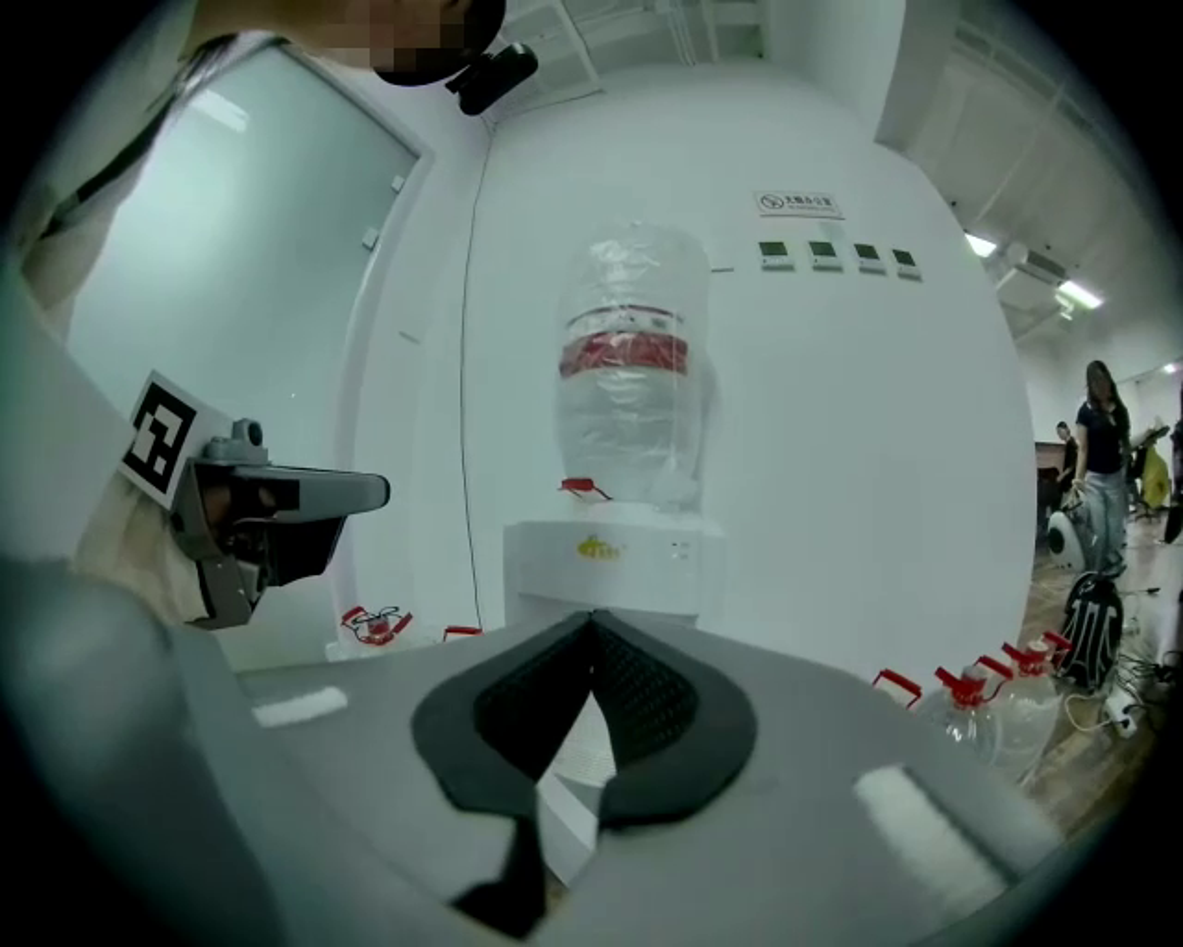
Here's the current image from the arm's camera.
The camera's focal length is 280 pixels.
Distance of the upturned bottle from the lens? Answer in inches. 15.2
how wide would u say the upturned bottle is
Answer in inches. 9.2
